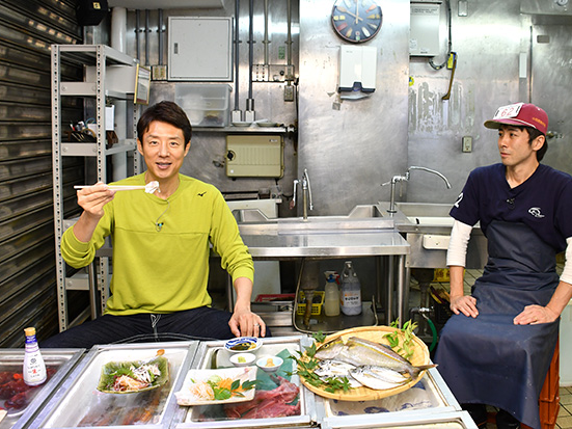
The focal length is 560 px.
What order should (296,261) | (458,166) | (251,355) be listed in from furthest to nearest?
(458,166) > (296,261) > (251,355)

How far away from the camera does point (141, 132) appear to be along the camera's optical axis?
8.62 feet

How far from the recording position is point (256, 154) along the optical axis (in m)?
5.33

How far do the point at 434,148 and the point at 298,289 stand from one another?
2.78 meters

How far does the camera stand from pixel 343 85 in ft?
15.5

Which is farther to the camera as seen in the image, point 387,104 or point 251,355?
point 387,104

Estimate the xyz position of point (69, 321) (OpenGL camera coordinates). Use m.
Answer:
(-1.63, -0.80, -4.23)

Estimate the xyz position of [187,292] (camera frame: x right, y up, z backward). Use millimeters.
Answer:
(-468, -369, -2663)

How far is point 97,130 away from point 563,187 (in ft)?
9.84

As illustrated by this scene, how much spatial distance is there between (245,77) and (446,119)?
2111 mm

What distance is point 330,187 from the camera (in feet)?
16.3

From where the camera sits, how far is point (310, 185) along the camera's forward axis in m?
4.95

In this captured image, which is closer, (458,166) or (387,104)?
(387,104)

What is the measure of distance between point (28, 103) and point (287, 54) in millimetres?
2414

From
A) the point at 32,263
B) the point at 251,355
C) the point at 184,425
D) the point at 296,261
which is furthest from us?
the point at 296,261

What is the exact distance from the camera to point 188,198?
2739 mm

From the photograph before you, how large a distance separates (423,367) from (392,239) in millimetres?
1618

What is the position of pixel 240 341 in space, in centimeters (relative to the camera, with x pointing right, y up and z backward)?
(-17, -46, -204)

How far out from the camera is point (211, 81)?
5.25 m

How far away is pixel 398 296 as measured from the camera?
10.8 feet

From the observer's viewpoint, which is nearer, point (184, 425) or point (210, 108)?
point (184, 425)

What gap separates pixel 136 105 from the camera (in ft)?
15.7

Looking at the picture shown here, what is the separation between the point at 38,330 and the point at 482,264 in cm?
301
